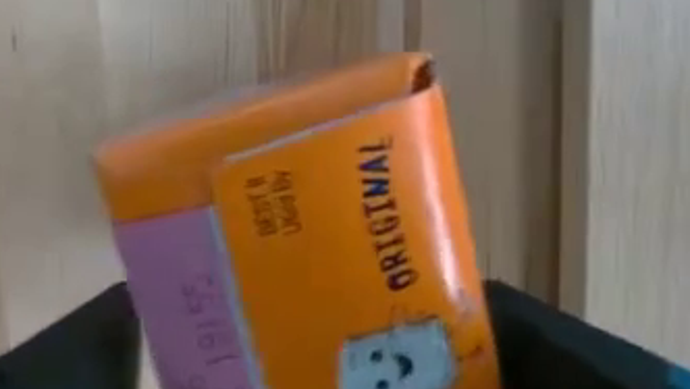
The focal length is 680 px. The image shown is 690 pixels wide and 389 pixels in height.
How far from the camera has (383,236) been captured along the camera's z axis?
0.078m

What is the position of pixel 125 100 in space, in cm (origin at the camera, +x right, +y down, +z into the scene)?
(-6.4, -2.7, 18.9)

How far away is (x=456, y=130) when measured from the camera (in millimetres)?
214

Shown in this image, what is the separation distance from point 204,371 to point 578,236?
0.423 feet

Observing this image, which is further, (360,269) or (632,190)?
(632,190)

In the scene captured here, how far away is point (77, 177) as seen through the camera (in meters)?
0.189

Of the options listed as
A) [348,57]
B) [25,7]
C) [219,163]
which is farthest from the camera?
[348,57]

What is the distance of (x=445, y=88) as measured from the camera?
21.2cm

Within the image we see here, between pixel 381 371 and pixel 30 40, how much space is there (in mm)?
150

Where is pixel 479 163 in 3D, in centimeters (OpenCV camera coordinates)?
(4.1, -1.0, 21.8)

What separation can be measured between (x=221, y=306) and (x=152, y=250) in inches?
0.41

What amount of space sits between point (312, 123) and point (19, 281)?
151 mm

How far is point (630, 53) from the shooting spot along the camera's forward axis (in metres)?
0.176

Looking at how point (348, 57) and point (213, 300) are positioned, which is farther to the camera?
point (348, 57)

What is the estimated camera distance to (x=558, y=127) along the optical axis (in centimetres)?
22.2

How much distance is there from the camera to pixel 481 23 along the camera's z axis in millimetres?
211

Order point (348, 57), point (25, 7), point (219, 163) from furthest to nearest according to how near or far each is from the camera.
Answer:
point (348, 57)
point (25, 7)
point (219, 163)

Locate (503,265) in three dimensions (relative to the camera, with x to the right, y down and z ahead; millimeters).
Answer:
(50, 23, 225)

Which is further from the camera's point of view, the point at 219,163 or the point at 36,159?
the point at 36,159

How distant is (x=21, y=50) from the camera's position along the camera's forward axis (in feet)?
0.591

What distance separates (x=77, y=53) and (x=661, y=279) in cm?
17.0

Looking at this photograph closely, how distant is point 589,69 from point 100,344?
14.0cm

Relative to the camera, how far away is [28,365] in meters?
0.070
